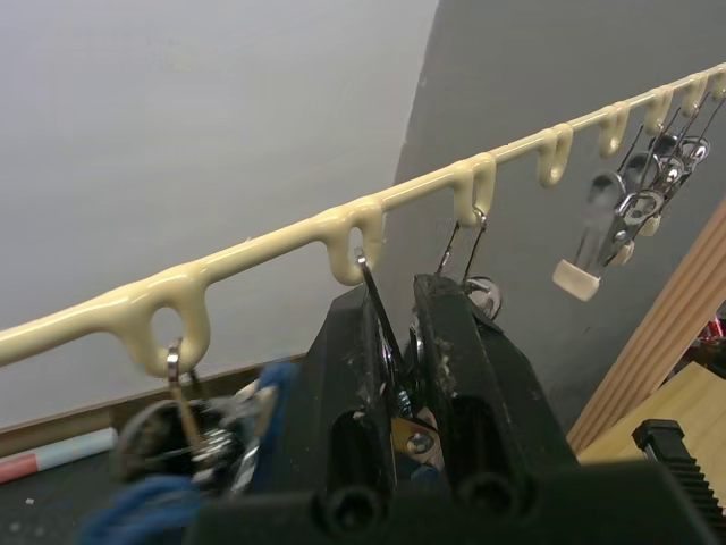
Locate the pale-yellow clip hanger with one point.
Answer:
[363,216]

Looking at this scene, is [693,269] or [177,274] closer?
[177,274]

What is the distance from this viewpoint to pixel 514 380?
69mm

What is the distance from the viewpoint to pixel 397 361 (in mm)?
94

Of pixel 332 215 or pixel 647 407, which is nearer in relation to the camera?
pixel 332 215

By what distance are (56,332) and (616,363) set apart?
0.50 m

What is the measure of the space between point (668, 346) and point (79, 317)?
48.5 cm

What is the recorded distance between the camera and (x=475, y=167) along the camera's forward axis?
12.8 centimetres

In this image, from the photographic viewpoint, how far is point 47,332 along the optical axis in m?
0.08

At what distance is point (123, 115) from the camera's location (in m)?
0.69

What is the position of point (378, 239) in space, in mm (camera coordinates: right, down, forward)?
(3, -8, 113)

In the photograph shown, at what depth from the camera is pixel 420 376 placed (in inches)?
3.41

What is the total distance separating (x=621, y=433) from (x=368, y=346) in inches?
18.53

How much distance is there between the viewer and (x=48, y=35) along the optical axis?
1.962 ft

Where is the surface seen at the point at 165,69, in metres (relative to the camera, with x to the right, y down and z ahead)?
(-0.318, -0.312, 0.690)

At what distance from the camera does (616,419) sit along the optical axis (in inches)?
18.25

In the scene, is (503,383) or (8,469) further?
(8,469)

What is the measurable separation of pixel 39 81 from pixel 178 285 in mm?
730
